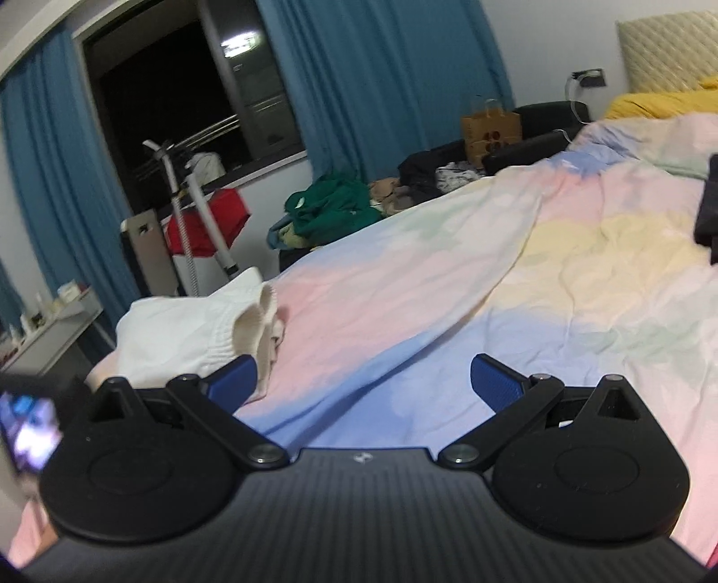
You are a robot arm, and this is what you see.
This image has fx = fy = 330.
lens-to-spot at pixel (x=638, y=320) distance: 0.29 metres
the spot at pixel (x=569, y=101) z distance from camera: 1.36 metres
range the spot at pixel (x=638, y=320) to the spot at pixel (x=316, y=122): 1.69 metres
the spot at pixel (x=316, y=122) distance to camera: 1.61 metres
the spot at pixel (x=476, y=168) depth from viewpoint: 1.74 metres
